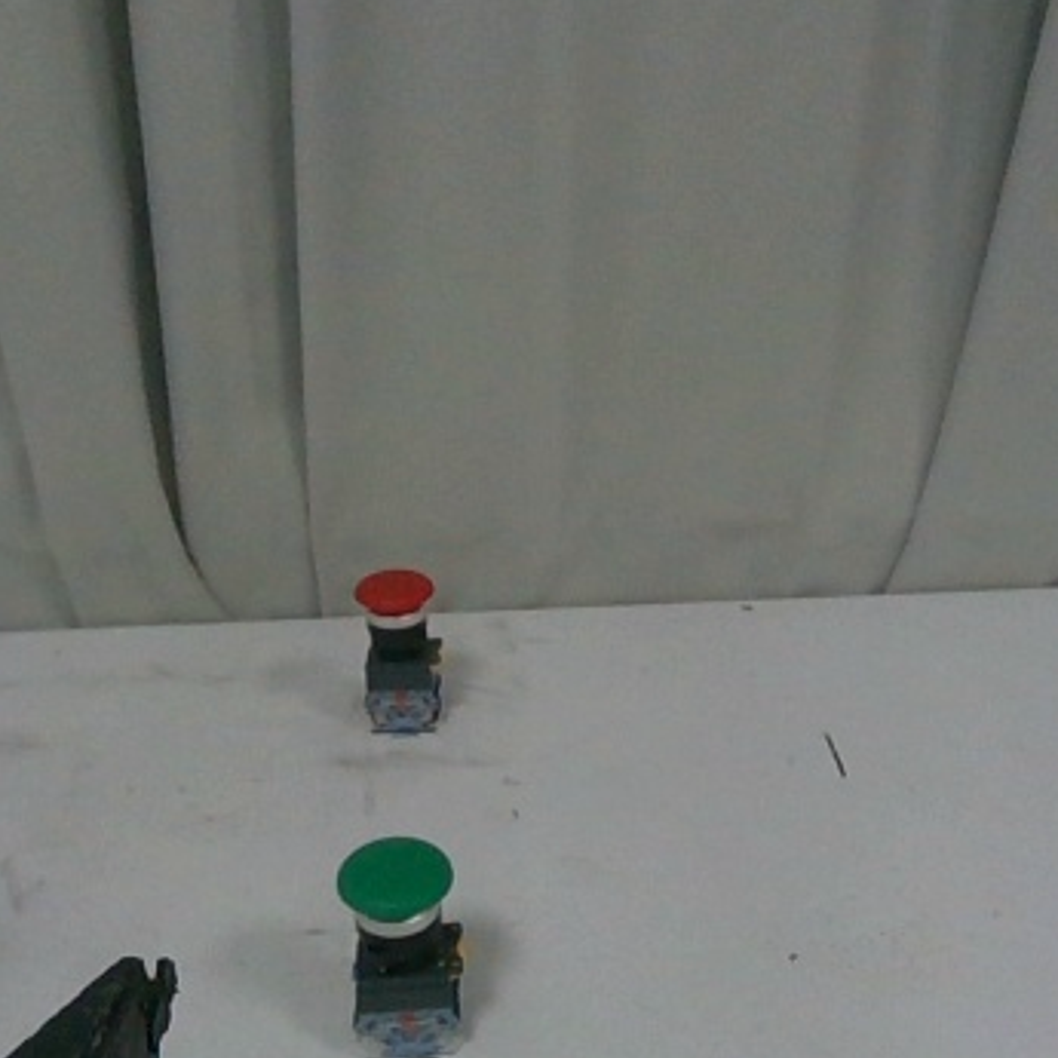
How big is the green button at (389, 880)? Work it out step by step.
Real span ~ 3.9 cm
Endpoints: (338, 880), (452, 880)
Span in pixels = 452 - 338 = 114 px
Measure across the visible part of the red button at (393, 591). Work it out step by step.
Real span ~ 3.8 cm
Endpoints: (357, 591), (433, 591)
Span in pixels = 433 - 357 = 76 px
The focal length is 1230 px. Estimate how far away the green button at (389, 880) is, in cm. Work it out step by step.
Depth = focal length * real span / span in pixels = 1230 * 3.9 / 114 = 42.1 cm
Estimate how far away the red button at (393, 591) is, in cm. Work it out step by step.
Depth = focal length * real span / span in pixels = 1230 * 3.8 / 76 = 61.5 cm
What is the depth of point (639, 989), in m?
0.48
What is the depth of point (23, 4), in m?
0.53
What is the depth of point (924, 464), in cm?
70.1
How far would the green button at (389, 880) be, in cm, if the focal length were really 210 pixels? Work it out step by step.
Depth = focal length * real span / span in pixels = 210 * 3.9 / 114 = 7.2 cm
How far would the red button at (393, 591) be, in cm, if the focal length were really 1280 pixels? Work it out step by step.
Depth = focal length * real span / span in pixels = 1280 * 3.8 / 76 = 64.0 cm
